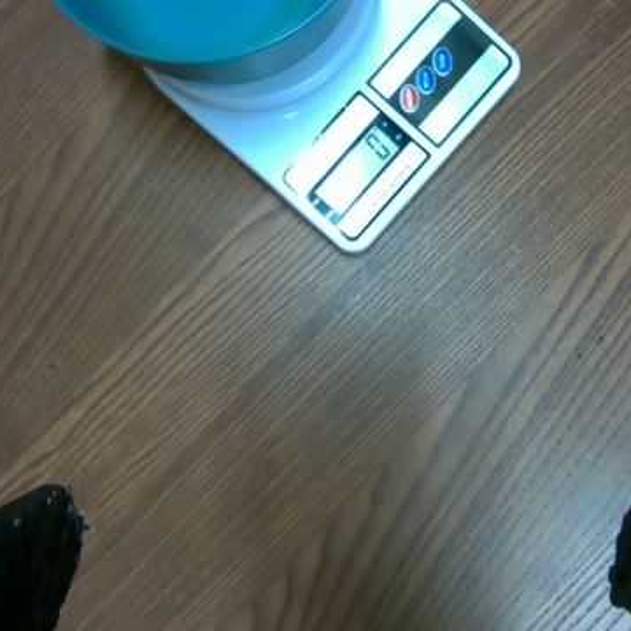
### Still short of the white scale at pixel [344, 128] after the jaws advance 10 cm straight ahead? True or false?
true

### Can you confirm the jaws are lined up with the white scale to within 4 cm? True or false?
true

